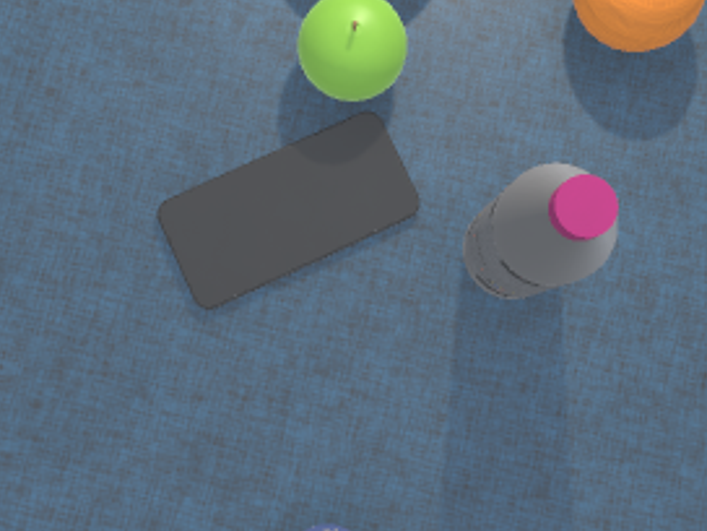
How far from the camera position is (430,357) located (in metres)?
0.609

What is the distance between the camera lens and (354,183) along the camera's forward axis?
611 millimetres

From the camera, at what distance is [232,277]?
602 mm

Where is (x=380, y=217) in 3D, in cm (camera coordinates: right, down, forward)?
(1.8, -3.1, 60.9)

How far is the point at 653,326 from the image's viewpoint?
616mm

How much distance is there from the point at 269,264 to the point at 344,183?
0.232 feet

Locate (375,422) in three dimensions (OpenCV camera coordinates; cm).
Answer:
(1.4, 9.9, 60.4)

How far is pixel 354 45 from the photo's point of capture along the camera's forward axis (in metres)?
0.564

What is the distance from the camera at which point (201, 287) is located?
60.0 centimetres

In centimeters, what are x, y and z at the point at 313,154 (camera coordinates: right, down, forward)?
(-2.6, -7.2, 61.1)

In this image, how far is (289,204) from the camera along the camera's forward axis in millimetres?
608

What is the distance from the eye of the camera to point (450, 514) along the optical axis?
1.968ft

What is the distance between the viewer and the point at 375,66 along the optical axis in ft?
1.871
